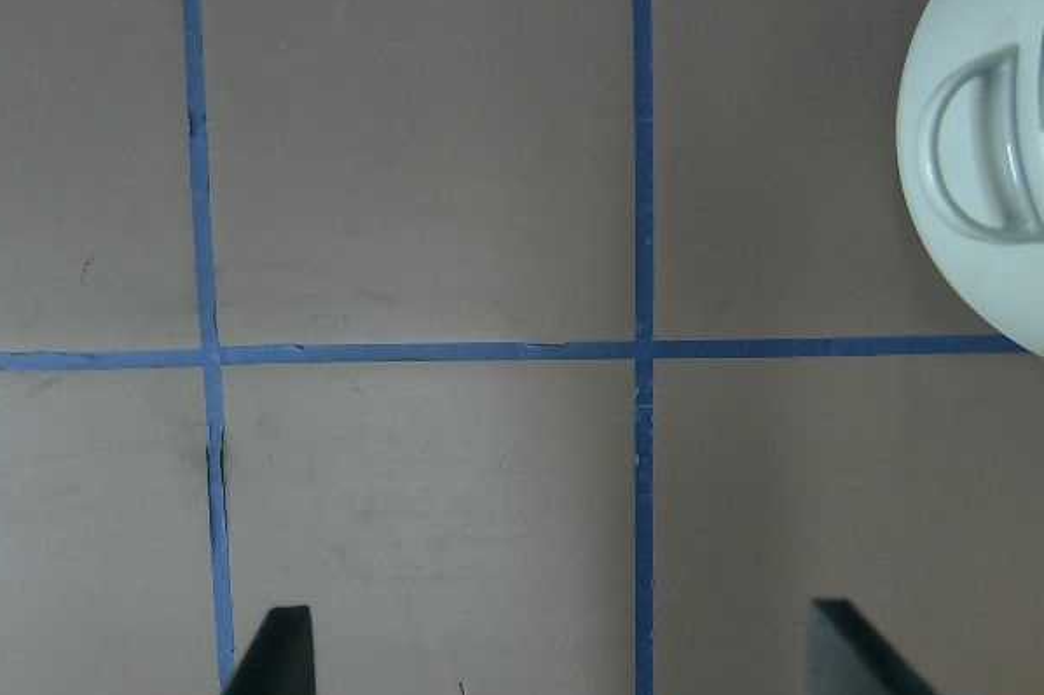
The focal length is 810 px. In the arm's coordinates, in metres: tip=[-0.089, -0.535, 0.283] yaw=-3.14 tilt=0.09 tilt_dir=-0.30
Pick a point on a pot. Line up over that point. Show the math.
Pot: at (971, 145)
Going straight down, the gripper lands at: (556, 395)
Offset right in the image ≈ 0.159 m
Offset up in the image ≈ 0.115 m
Image right, in the arm's axes = (cos(yaw), sin(yaw)) = (cos(-3.14), sin(-3.14)) = (-1.000, -0.002)
Image up, in the arm's axes = (-sin(yaw), cos(yaw)) = (0.002, -1.000)
Move = offset right · image right + offset up · image up = 0.159 · (-1.000, -0.002) + 0.115 · (0.002, -1.000) = (-0.159, -0.115) m
New position = tip + move = (-0.089, -0.535) + (-0.159, -0.115) = (-0.248, -0.650) m
Length of the move = √((-0.159)² + (-0.115)²) = 0.196 m
Lined up already (within 0.02 m)? 0.196 ≥ 0.02, so no
